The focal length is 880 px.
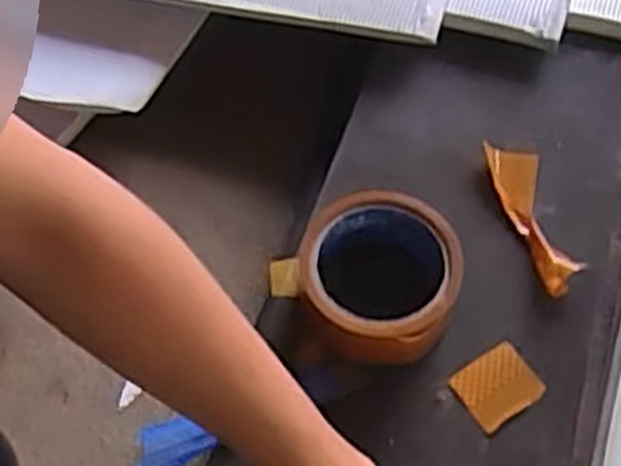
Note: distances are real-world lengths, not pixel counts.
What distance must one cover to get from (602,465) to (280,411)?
21.7 cm

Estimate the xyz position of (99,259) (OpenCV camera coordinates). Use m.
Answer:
(-0.088, 0.011, 0.360)

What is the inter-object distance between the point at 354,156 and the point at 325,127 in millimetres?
54

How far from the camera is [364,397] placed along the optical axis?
20.24 inches

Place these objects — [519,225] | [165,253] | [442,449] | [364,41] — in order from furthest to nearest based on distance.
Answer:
[364,41] → [519,225] → [442,449] → [165,253]

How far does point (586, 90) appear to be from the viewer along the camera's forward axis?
0.60 meters

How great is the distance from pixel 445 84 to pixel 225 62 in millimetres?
165

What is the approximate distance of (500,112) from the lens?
608 millimetres

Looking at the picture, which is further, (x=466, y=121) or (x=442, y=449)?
(x=466, y=121)

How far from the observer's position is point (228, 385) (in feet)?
1.23

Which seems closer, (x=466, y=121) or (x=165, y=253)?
(x=165, y=253)

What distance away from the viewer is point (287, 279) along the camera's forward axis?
55.1cm

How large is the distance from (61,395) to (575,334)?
0.33 metres

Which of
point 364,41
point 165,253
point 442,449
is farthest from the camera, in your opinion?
point 364,41

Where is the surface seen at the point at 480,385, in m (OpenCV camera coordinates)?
(0.100, 0.090, 0.520)

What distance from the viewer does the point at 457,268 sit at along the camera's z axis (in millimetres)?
509

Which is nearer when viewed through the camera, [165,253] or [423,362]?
[165,253]

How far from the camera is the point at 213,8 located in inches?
25.45

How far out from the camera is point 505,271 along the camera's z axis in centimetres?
56.0

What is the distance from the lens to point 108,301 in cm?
36.6

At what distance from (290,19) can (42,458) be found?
1.139 feet

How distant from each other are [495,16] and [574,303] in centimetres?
21.9

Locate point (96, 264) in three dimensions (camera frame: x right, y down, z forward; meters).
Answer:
(-0.089, 0.013, 0.361)
